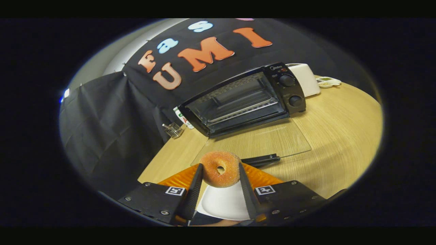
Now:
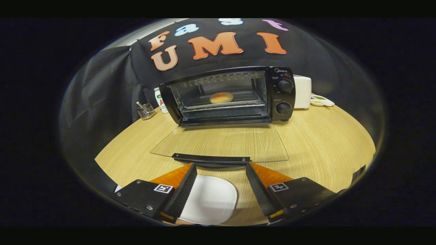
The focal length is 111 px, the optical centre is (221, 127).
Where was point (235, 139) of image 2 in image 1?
[262, 139]
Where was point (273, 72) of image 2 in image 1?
[270, 71]
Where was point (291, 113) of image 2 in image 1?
[304, 103]
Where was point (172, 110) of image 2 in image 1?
[198, 125]
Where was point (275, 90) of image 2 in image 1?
[280, 87]
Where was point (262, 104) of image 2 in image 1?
[275, 102]
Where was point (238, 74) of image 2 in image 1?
[244, 81]
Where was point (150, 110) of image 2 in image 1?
[177, 128]
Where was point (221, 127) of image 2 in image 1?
[247, 131]
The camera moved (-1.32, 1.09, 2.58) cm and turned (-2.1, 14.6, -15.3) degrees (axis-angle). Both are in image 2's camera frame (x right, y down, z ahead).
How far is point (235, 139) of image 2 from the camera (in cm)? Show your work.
Same point in image 1: (262, 139)
Lens distortion: small
Corrected for the turn = (262, 139) rotated by (2.1, -14.6, 15.3) degrees = (228, 141)
Parallax in x = 228 - 235 = -7 px, too small to triangulate
Depth ≈ 27.5 cm
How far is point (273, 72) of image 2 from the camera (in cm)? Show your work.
Same point in image 1: (270, 71)
Lens distortion: too large to triangulate
Depth ≈ 19.3 cm
